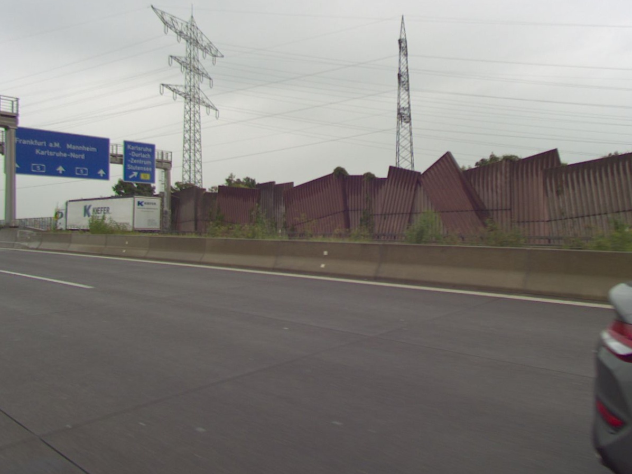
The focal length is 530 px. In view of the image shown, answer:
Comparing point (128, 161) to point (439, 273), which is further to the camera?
point (128, 161)

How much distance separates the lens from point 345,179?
134 ft

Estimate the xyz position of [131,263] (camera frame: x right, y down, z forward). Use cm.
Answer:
(-607, 85, 1782)

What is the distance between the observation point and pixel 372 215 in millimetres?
39174

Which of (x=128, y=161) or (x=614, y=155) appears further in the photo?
(x=128, y=161)

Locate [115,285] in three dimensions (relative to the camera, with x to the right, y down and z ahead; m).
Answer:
(-4.33, 1.02, 11.72)

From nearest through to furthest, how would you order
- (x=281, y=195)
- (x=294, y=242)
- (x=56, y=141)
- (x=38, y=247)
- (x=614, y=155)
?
(x=294, y=242) → (x=38, y=247) → (x=614, y=155) → (x=281, y=195) → (x=56, y=141)

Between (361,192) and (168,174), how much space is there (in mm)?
26634

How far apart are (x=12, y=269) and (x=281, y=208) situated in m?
30.2

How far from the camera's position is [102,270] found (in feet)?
50.9

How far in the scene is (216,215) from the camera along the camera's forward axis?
173 ft

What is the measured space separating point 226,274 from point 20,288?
449cm

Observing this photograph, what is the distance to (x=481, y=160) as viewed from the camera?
127 feet

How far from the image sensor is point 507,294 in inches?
370

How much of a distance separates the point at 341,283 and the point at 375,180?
27778 millimetres

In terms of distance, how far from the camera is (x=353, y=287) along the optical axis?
10.8 meters

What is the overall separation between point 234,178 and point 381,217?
113 feet

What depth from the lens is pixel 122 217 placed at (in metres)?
46.2

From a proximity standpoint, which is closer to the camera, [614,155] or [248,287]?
[248,287]

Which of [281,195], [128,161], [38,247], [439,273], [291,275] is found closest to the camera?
[439,273]

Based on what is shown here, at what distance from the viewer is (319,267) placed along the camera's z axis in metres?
13.4

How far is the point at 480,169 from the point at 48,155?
38208mm

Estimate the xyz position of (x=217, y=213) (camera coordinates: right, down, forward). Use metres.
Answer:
(-9.66, -2.24, 52.57)
